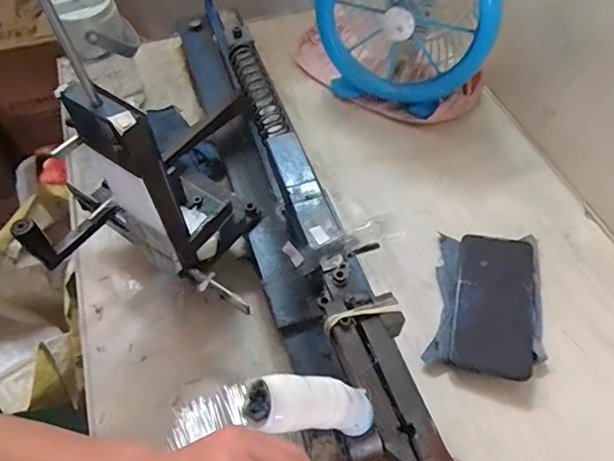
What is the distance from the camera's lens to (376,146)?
65.1 centimetres

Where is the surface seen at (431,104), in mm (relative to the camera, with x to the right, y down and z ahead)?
(172, -174, 664)

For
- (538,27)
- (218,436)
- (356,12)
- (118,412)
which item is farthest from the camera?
(356,12)

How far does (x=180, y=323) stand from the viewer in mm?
521

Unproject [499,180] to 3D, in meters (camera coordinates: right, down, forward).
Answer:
(0.253, -0.066, 0.633)

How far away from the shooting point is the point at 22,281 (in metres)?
0.63

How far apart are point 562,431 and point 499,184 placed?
12.04 inches

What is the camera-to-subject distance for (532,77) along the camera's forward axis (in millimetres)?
629

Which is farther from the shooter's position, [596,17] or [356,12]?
[356,12]

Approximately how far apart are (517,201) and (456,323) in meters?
0.20

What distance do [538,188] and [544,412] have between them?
28.4cm

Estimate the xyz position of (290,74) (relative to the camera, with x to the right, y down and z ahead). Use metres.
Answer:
(-0.025, -0.239, 0.736)

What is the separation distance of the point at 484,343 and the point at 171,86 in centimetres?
58.4

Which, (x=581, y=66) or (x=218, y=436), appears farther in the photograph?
(x=581, y=66)

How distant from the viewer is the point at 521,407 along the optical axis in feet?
1.52

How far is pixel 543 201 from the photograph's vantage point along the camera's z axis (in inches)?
23.93

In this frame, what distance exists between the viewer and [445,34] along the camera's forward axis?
689mm

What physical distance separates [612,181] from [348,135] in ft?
1.06

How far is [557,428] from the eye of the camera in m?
0.46

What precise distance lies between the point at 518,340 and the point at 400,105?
0.35 metres

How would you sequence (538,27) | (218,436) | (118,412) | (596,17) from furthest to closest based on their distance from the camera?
(538,27) > (596,17) > (118,412) > (218,436)

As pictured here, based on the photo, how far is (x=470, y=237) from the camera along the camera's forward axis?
0.56m

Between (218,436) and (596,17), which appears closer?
(218,436)
